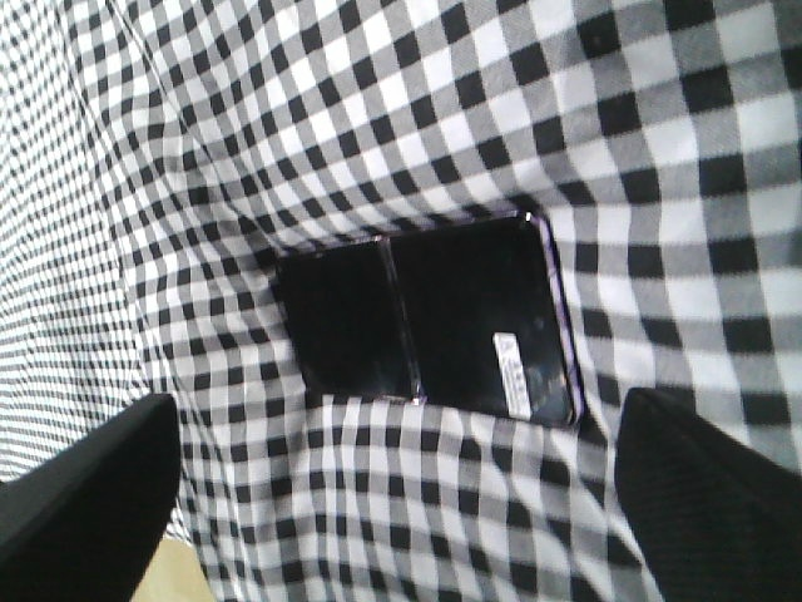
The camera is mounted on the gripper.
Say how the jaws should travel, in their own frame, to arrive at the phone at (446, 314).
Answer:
Right by 1.9 cm, then down by 2.9 cm, then forward by 12.2 cm
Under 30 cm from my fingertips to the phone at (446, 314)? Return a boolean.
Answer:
True
